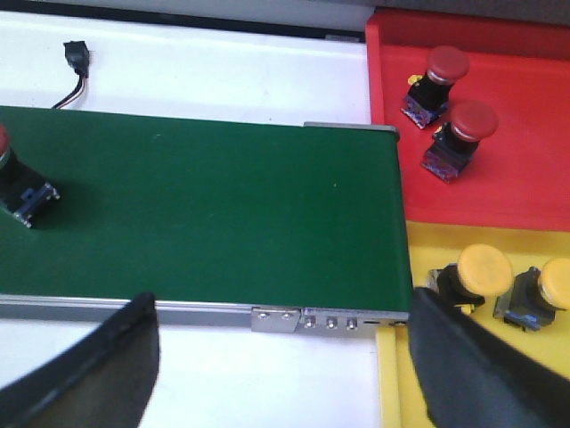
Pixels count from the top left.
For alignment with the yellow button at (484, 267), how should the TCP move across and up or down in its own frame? 13.3 cm to the right; 7.5 cm down
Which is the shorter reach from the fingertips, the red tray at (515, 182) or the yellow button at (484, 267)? The yellow button
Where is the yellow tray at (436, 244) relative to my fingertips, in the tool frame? 12.9 cm to the right; 9.6 cm down; 24.8 cm forward
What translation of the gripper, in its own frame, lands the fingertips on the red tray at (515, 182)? 21.5 cm to the right; 5.7 cm down; 30.3 cm forward
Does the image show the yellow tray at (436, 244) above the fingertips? Yes
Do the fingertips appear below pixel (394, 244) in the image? Yes
